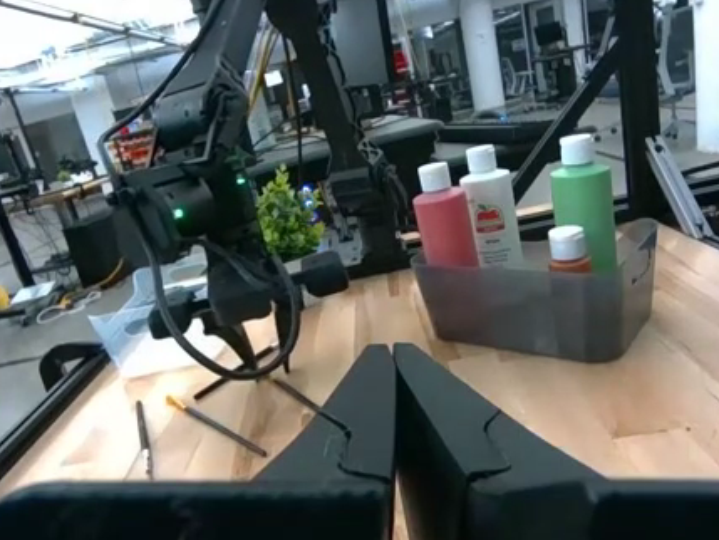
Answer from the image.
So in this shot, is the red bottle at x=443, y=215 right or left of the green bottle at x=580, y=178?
left
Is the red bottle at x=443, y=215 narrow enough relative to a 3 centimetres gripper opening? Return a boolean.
false
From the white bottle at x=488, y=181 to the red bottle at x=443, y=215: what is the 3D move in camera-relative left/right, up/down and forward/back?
left 4.9 centimetres; down 3.5 centimetres; back 2.6 centimetres
